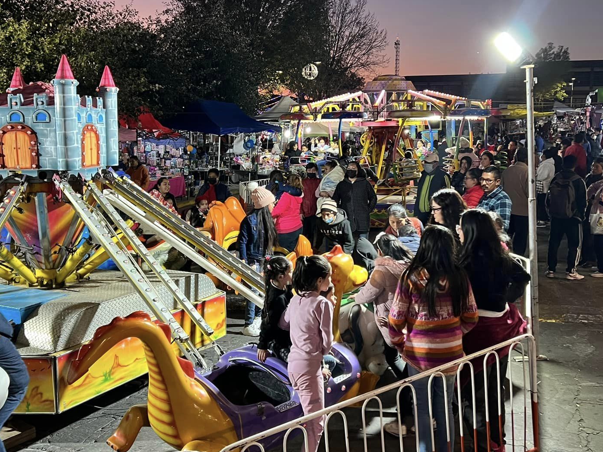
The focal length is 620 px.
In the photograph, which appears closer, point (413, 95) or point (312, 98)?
point (413, 95)

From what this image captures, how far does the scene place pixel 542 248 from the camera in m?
11.4

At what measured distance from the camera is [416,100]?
17164 millimetres

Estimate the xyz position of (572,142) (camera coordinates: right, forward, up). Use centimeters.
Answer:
(768, 1774, 239)

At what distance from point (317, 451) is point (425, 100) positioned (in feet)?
46.3

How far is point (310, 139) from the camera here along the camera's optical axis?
29.3m

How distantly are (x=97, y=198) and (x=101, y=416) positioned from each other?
2.04 meters

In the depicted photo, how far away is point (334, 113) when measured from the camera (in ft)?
55.6

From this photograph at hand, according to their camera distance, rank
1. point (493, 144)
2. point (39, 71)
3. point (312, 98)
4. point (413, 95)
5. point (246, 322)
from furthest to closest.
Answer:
point (312, 98), point (493, 144), point (413, 95), point (39, 71), point (246, 322)

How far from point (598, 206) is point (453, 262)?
640cm

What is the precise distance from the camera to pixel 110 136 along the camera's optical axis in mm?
6585

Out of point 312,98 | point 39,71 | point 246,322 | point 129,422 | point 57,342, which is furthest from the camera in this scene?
point 312,98

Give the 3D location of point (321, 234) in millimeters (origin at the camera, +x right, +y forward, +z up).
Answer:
(235, 7426, -97)

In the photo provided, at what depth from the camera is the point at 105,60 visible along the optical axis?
1327 cm

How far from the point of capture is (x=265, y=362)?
4.44 metres

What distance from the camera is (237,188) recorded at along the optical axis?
17.3m

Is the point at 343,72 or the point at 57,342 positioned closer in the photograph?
the point at 57,342

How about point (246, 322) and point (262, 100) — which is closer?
point (246, 322)

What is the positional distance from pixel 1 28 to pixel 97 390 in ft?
29.9

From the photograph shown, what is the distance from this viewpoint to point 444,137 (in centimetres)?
2449

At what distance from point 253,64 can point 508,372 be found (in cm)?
2250

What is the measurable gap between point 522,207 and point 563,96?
33307 millimetres

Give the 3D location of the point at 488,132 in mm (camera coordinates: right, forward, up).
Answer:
(10226, 33990, 5117)
